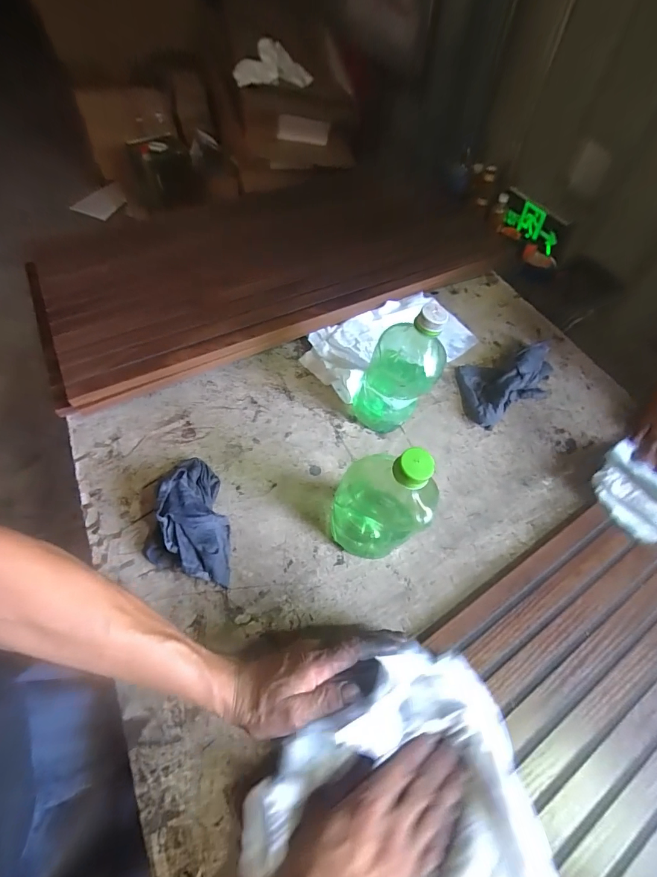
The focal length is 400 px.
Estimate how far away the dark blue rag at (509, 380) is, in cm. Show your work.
Opposite edges: (460, 399), (552, 370)
True span: about 14.4 cm
Span in pixels = sqrt((552 - 460)^2 + (399 - 370)^2) = 96 px
Distance = focal length * true span / span in pixels = 400 * 14.4 / 96 = 60.0 cm
